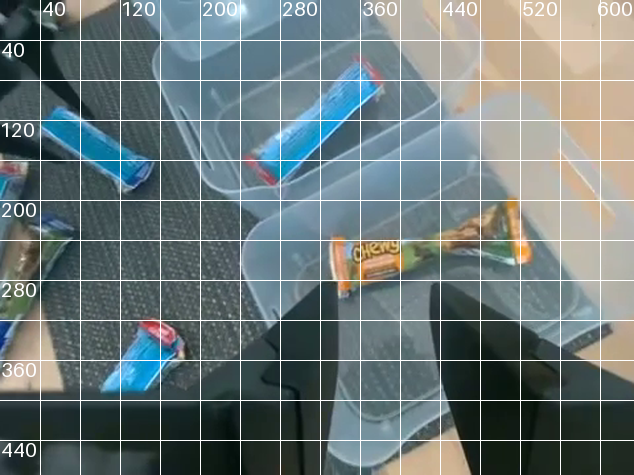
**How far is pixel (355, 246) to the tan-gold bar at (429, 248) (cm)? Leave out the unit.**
4.9

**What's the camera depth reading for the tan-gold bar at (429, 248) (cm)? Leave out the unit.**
28.3

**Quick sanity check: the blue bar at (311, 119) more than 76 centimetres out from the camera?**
No

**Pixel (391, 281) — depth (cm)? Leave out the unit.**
29.5

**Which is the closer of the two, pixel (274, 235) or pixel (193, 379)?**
pixel (274, 235)

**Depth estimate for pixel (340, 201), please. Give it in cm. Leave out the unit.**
27.6

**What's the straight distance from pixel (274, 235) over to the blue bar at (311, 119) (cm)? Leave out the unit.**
10.8

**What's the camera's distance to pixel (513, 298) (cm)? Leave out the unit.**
28.4

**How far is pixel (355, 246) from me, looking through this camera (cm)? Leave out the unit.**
29.3

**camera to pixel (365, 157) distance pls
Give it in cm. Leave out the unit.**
29.0

